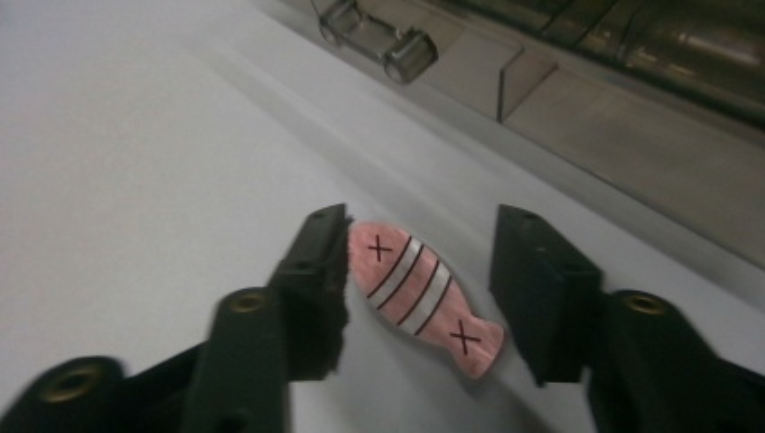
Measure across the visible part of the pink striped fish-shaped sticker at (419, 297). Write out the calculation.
Real span: about 2.3 cm
Edges: (393, 324), (448, 269)
Span in pixels = sqrt((448 - 393)^2 + (324 - 269)^2) = 78 px
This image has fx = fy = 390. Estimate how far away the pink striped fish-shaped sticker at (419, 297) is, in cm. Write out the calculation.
Distance = focal length * real span / span in pixels = 390 * 2.3 / 78 = 11.5 cm
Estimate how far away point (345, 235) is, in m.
0.095
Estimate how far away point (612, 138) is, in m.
0.130
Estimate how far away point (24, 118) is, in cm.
19.6
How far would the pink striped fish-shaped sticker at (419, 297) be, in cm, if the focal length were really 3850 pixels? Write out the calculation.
Distance = focal length * real span / span in pixels = 3850 * 2.3 / 78 = 113.5 cm
